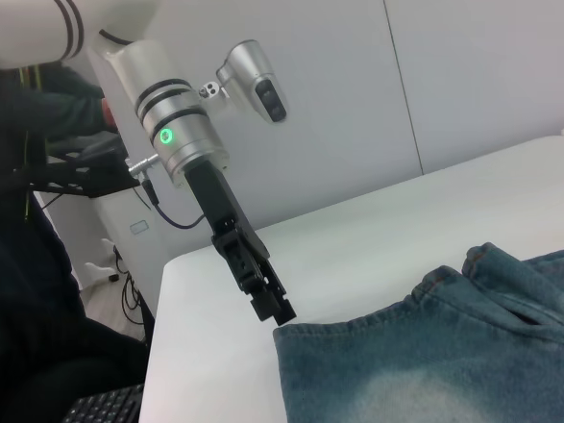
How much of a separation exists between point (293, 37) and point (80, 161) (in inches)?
37.64

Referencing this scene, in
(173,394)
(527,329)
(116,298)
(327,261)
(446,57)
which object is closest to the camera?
(527,329)

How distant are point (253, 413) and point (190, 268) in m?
0.37

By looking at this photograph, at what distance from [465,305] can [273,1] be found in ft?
1.64

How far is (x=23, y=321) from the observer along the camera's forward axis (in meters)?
0.95

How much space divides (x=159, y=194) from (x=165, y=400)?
1.290 ft

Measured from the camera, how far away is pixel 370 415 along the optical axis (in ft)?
1.27

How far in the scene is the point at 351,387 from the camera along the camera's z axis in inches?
16.49

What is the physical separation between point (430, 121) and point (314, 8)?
0.760 ft

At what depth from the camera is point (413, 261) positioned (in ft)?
1.94

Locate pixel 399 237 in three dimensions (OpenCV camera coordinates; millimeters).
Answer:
(134, 30, 659)

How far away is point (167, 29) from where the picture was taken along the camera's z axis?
77.1cm

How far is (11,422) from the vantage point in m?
0.86

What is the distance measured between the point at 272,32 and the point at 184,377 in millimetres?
475

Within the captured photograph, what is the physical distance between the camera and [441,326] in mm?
442

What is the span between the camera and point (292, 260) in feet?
2.29

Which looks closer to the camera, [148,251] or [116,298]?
[148,251]

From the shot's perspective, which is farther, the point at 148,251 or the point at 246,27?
the point at 148,251

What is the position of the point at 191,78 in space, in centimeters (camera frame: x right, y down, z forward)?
(-12.2, -18.0, 79.3)

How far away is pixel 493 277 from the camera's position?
0.47 meters

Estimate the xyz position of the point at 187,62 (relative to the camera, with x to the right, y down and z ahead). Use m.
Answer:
(-0.125, -0.199, 0.786)

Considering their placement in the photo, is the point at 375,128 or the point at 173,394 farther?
the point at 375,128

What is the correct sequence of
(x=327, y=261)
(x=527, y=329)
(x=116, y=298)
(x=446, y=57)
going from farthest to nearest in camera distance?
(x=116, y=298) > (x=446, y=57) > (x=327, y=261) > (x=527, y=329)
